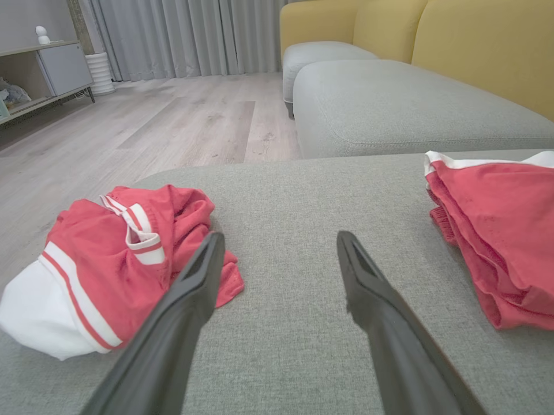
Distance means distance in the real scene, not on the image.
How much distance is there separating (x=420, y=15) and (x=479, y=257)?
164.1 centimetres

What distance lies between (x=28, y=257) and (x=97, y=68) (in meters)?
2.541

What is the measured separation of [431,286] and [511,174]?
115mm

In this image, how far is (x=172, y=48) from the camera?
3.309 metres

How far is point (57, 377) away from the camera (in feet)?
0.607

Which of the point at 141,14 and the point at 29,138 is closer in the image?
the point at 29,138

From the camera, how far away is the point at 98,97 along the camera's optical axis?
272.5 centimetres

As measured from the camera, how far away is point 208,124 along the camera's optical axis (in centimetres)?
183.9

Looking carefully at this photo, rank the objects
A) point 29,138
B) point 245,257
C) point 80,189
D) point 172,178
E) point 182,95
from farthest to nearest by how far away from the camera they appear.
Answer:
1. point 182,95
2. point 29,138
3. point 80,189
4. point 172,178
5. point 245,257

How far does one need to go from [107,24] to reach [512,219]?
4.155 m

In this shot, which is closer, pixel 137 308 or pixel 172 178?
pixel 137 308

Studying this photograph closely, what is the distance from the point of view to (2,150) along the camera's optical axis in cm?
167.7

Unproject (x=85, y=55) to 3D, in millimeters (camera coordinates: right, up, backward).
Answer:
(-1804, 1438, -2663)

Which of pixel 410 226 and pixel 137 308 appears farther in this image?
pixel 410 226

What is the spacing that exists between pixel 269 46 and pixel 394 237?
3619 millimetres

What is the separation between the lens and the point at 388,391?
6.1 centimetres

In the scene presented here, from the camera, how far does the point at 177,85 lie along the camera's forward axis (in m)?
3.060

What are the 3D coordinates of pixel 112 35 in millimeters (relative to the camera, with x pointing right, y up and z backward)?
(-1867, 1957, -3212)

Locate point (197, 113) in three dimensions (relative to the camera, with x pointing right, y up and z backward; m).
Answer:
(-0.575, 0.676, -2.060)

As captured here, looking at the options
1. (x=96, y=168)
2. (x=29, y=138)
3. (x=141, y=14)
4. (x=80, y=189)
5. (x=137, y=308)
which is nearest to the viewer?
(x=137, y=308)

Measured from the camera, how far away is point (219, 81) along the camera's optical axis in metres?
3.124

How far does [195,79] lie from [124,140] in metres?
1.902

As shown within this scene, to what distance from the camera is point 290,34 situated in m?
2.677
